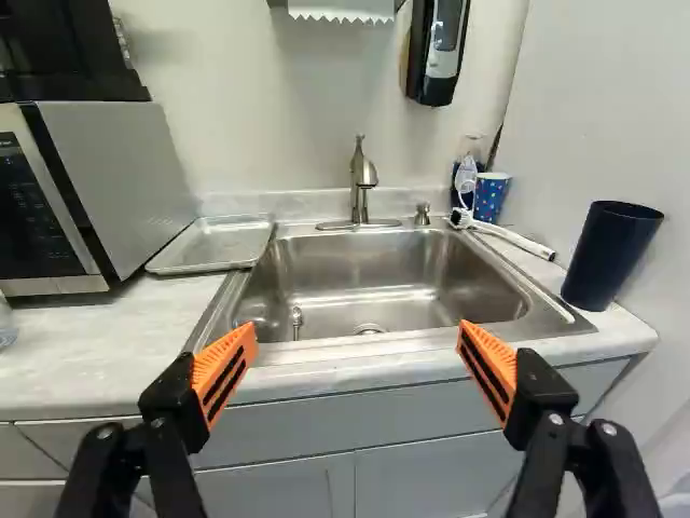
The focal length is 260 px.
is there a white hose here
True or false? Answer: True
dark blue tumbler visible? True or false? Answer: True
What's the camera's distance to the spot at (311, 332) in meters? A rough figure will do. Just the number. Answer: 0.69
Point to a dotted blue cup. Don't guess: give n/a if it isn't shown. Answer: (491, 199)
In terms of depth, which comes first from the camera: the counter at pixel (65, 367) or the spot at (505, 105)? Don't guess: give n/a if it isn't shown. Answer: counter at pixel (65, 367)
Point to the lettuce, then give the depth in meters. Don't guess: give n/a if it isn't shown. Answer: n/a
